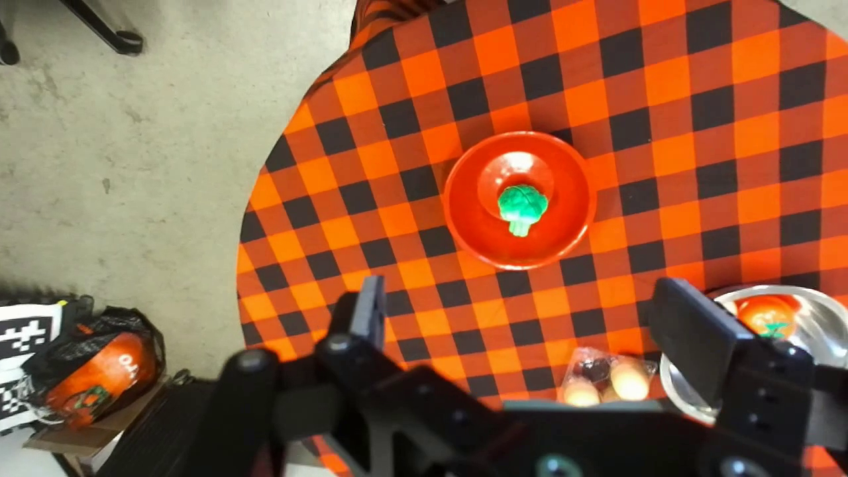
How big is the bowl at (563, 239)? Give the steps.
Physical size ~ 16.2 cm
Endpoints: (445, 218), (590, 183)
Apparent size = sqrt((590 - 445)**2 + (218 - 183)**2) = 149 px
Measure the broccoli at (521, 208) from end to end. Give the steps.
Physical size ~ 5.1 cm
Endpoints: (501, 193), (537, 221)
Apparent size = sqrt((537 - 501)**2 + (221 - 193)**2) = 46 px
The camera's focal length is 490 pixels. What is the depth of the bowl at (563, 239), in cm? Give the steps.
Distance = focal length * physical size / apparent size = 490 * 16.2 / 149 = 53.3 cm
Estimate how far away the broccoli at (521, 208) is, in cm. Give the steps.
Distance = focal length * physical size / apparent size = 490 * 5.1 / 46 = 54.3 cm
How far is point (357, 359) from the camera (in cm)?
11.0
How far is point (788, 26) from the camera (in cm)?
47.0
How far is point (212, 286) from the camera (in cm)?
163.5
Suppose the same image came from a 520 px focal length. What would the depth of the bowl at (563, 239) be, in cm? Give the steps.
Distance = focal length * physical size / apparent size = 520 * 16.2 / 149 = 56.5 cm
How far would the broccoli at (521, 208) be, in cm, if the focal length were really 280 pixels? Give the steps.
Distance = focal length * physical size / apparent size = 280 * 5.1 / 46 = 31.0 cm
